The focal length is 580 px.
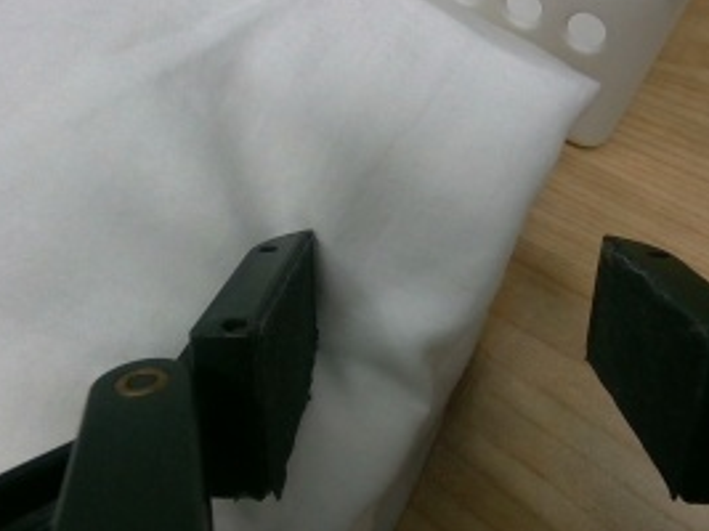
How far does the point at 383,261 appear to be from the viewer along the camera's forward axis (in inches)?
3.52

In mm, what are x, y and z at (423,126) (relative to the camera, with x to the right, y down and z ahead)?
(11, -22, 90)

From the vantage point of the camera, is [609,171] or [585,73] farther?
[609,171]

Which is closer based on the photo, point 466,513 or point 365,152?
point 365,152

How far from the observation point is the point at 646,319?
3.17 inches

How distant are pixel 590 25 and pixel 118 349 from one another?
4.28 inches

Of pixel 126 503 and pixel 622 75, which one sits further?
pixel 622 75

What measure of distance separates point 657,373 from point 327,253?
0.051 meters

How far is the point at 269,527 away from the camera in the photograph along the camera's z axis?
8.4cm

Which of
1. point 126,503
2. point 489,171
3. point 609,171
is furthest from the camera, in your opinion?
point 609,171

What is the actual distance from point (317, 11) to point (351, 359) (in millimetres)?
62

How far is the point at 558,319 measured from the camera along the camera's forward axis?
130 millimetres

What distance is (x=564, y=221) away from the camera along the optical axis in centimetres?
14.2

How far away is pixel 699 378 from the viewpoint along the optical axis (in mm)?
67

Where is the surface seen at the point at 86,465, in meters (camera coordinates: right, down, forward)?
(-0.024, 0.018, 0.055)

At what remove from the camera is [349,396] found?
3.56 inches

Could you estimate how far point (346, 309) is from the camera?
0.091m

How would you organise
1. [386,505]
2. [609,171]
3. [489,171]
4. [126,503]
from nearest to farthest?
[126,503]
[489,171]
[386,505]
[609,171]

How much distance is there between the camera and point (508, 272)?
0.138m

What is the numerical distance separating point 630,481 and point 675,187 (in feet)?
0.252

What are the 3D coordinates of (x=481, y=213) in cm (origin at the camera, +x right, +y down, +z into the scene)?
(1.9, -0.8, 8.6)

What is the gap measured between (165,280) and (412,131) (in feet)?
0.159

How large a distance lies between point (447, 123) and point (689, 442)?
5.6cm
